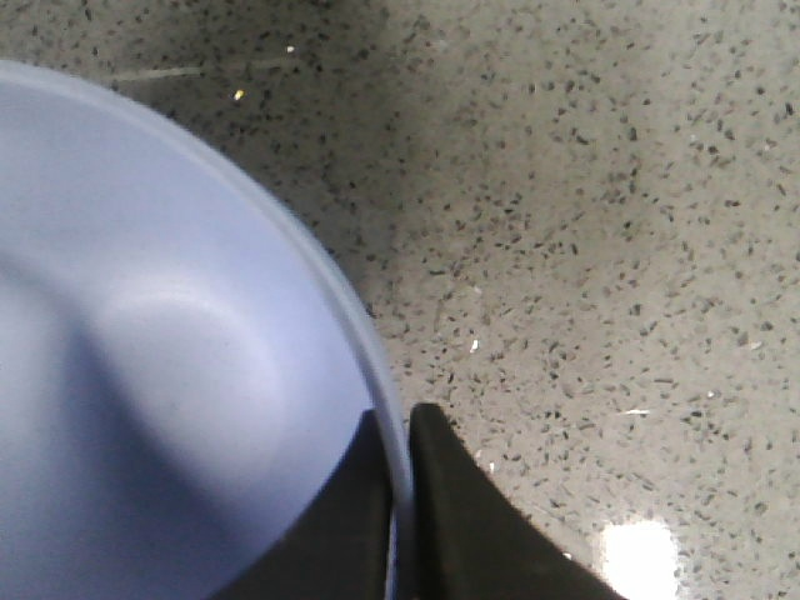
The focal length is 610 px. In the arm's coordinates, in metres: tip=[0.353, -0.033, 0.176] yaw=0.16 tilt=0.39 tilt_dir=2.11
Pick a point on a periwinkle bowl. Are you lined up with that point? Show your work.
Periwinkle bowl: at (151, 350)
Going straight down, the gripper lands at: (435, 400)
Offset right in the picture ~ -0.063 m
Offset up in the picture ~ 0.018 m
Picture right, in the arm's axes = (cos(yaw), sin(yaw)) = (cos(0.16), sin(0.16)) = (0.987, 0.159)
Picture up, in the arm's axes = (-sin(yaw), cos(yaw)) = (-0.159, 0.987)
Move = offset right * picture right + offset up * picture up = -0.063 * (0.987, 0.159) + 0.018 * (-0.159, 0.987) = (-0.065, 0.008) m
Target = tip + move = (0.353, -0.033) + (-0.065, 0.008) = (0.288, -0.025) m
Distance to move = sqrt((-0.065)**2 + 0.008**2) = 0.065 m
Lined up (within 0.02 m)? 0.065 >= 0.02, so no
